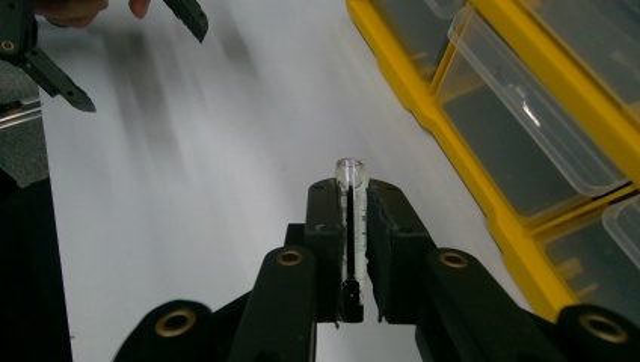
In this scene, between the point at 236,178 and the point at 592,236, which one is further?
the point at 236,178

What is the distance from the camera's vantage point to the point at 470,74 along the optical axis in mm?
207

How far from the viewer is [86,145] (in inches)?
10.59

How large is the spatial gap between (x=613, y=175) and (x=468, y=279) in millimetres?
127

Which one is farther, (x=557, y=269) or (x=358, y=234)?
(x=557, y=269)

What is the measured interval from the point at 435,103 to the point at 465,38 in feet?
0.232

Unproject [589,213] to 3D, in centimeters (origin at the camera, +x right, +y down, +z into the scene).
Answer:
(13.5, 1.6, 16.3)

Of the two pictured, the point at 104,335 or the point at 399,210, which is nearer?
the point at 399,210

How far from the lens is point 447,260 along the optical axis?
68 mm

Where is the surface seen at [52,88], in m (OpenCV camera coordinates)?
(-0.162, -0.056, 0.197)

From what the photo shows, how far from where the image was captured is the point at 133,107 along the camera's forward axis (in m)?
0.284

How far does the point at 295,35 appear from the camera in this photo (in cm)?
31.5

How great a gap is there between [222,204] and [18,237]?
8.00 inches

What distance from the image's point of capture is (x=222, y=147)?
0.880 ft

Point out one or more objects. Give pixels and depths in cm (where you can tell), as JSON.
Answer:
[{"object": "organiser", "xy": [483, 162], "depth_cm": 22.6}, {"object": "small clear tube", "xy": [350, 175]}]

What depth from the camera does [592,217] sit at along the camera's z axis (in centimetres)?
16.3

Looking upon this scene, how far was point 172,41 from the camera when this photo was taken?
0.315 m

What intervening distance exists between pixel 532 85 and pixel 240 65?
23.5 centimetres
